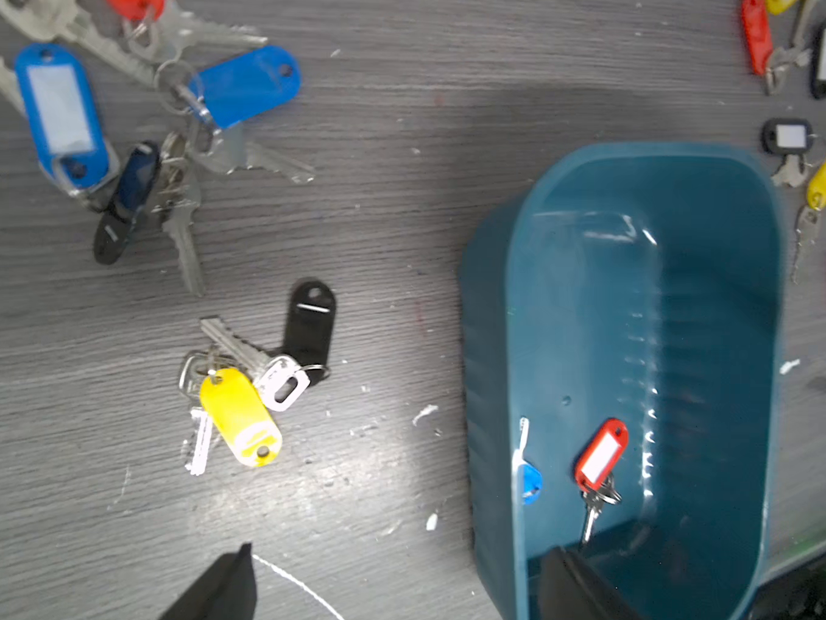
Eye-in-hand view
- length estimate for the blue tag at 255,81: 4.4 cm.
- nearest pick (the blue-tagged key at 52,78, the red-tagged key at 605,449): The blue-tagged key.
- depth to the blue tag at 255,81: 17.4 cm.
